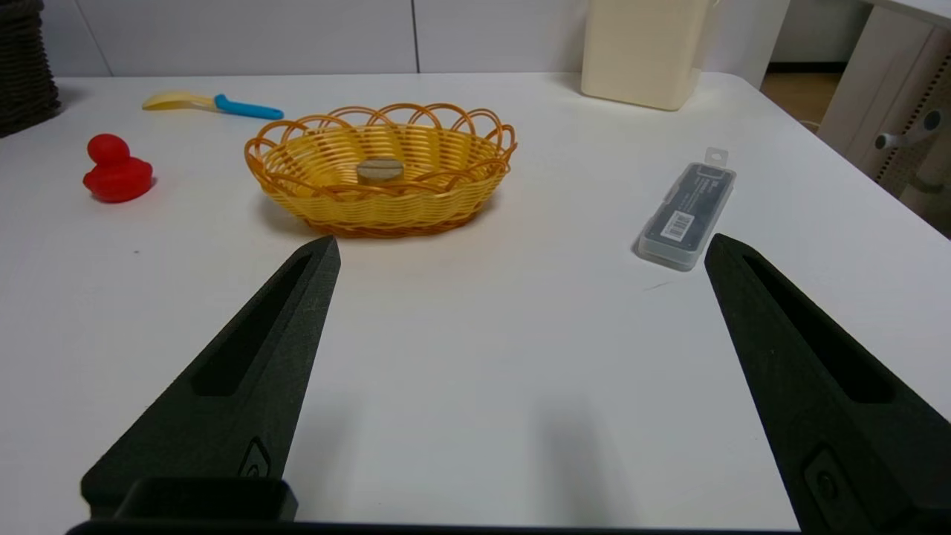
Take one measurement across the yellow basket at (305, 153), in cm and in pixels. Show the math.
Actual span ≈ 15.9 cm
Edge pixels: (257, 179), (508, 163)
Span in pixels = √((508 - 257)² + (179 - 163)²) = 252 px
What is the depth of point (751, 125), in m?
0.47
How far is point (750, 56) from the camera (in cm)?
59.0
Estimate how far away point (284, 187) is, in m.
0.30
